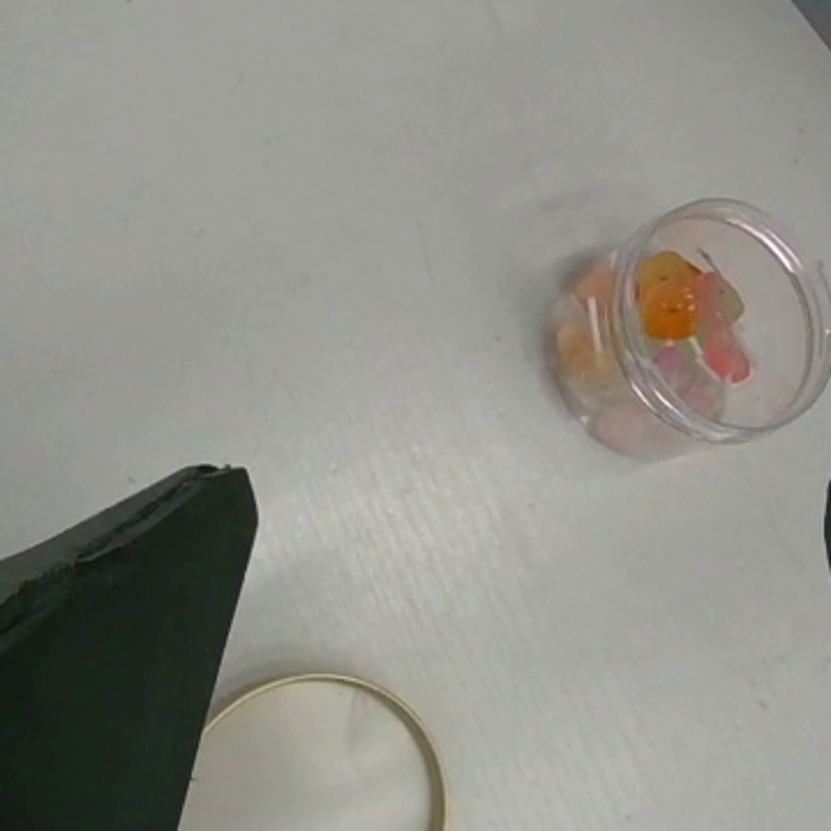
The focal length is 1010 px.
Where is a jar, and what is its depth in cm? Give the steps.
Position in the image: (695, 310)
Edges: (566, 399), (820, 272)
Span in the image = sqrt((820 - 566)**2 + (399 - 272)**2) = 284 px
Physical span ~ 9.9 cm
Depth = focal length * physical span / span in the image = 1010 * 9.9 / 284 = 35.2 cm
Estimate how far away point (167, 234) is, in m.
0.320
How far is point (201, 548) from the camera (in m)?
0.130
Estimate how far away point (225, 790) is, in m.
0.288
